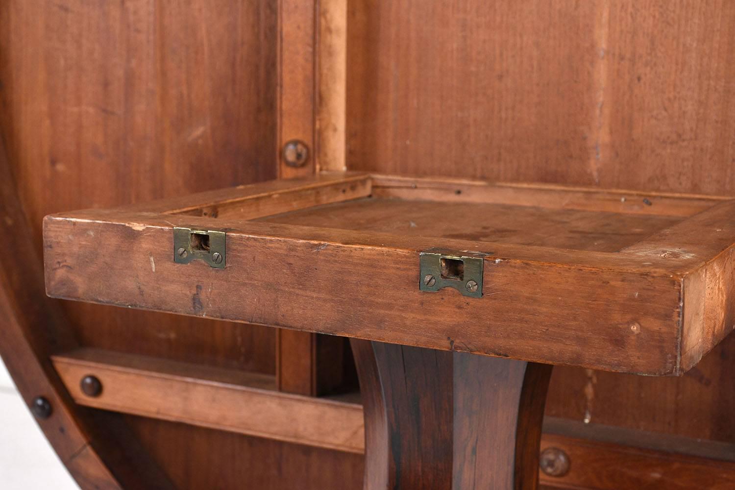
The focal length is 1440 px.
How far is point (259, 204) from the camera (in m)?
1.179
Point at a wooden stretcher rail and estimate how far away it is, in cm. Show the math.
Position in the image: (211, 400)
Endpoints: (54, 366), (363, 432)
Apparent span = sqrt((363 - 54)**2 + (432 - 366)**2) = 316 px
Real span ~ 33.4 cm
Depth = focal length * real span / apparent span = 1440 * 33.4 / 316 = 152.2 cm
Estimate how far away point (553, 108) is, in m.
1.341
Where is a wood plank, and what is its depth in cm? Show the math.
Position in the image: (384, 291)
Endpoints: (45, 256), (675, 322)
Apparent span = sqrt((675 - 45)**2 + (322 - 256)**2) = 633 px
Real span ~ 42.7 cm
Depth = focal length * real span / apparent span = 1440 * 42.7 / 633 = 97.1 cm
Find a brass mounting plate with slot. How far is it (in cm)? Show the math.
Position in the image: (451, 271)
Endpoints: (419, 265), (481, 276)
Apparent span = sqrt((481 - 419)**2 + (276 - 265)**2) = 63 px
Real span ~ 4.2 cm
Depth = focal length * real span / apparent span = 1440 * 4.2 / 63 = 96.0 cm
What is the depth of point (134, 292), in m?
1.032
